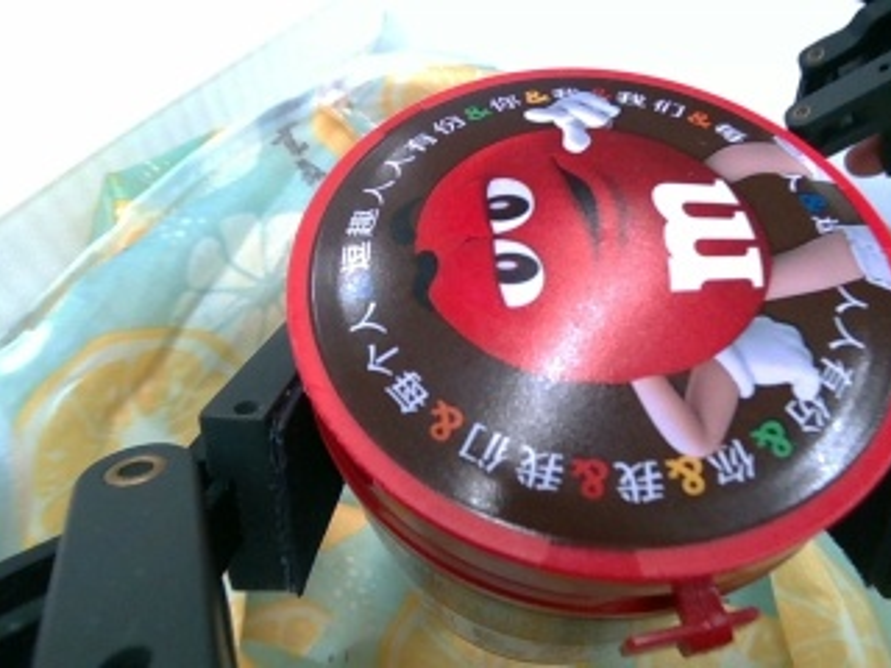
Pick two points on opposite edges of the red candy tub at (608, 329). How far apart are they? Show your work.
Physical size ≈ 6.3 cm
Edge pixels: (377, 130), (795, 547)
Apparent size = √((795 - 377)² + (547 - 130)²) = 590 px
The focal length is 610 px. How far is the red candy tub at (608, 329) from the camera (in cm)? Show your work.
Distance = focal length × physical size / apparent size = 610 × 6.3 / 590 = 6.5 cm
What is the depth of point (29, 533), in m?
0.110
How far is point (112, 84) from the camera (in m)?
0.232
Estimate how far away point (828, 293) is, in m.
0.060
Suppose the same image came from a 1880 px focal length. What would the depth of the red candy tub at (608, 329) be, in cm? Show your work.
Distance = focal length × physical size / apparent size = 1880 × 6.3 / 590 = 20.1 cm
